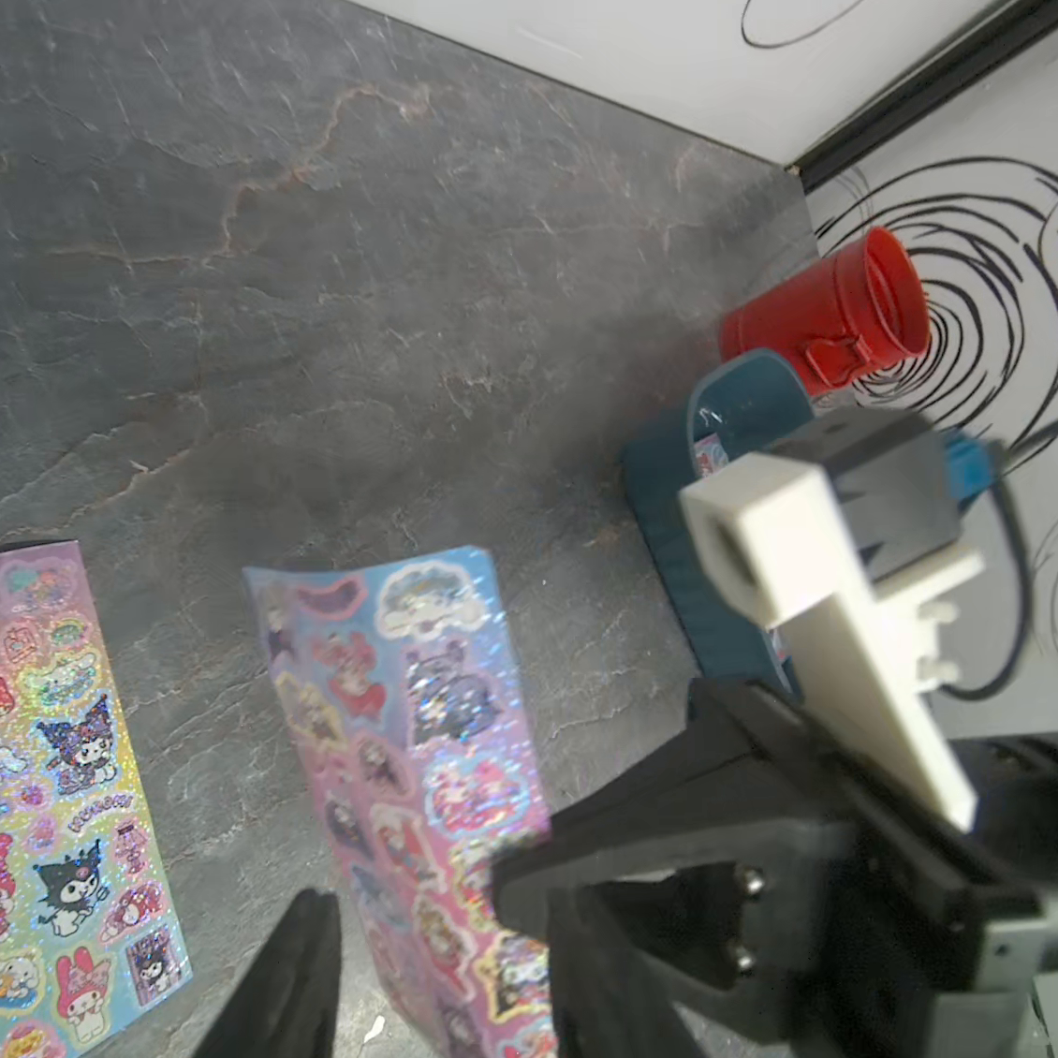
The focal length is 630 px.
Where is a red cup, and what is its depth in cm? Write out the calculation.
Position in the image: (844, 318)
Opposite edges: (796, 274), (858, 377)
Apparent size = sqrt((858 - 796)**2 + (377 - 274)**2) = 120 px
Physical size ~ 8.7 cm
Distance = focal length * physical size / apparent size = 630 * 8.7 / 120 = 45.7 cm
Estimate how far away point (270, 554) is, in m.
0.29
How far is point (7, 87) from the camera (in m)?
0.27
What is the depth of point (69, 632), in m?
0.24
